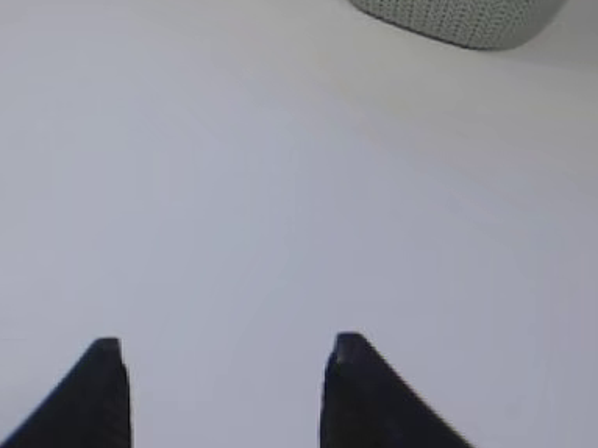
Are the camera and the point at (194, 333) less than 19 centimetres apart? (Y/N)
N
Find the distance between the point at (220, 342) and the point at (556, 261). (Unit: cm)
18.0
distance camera the point at (220, 342)
(Unit: cm)
36.6
Between the point at (220, 414) and the point at (556, 261), how much farther out is the latter in cm?
6.8
Report the point-to-point distance between the point at (158, 200) and the point at (387, 289). (Unit: cm)
13.0
Estimate the distance between the camera and the point at (158, 200). (Unit: cm)
41.1
In this picture, how far from the camera is the point at (387, 289) in cm?
39.3
Find the depth of the point at (473, 97). (Unit: cm)
48.0
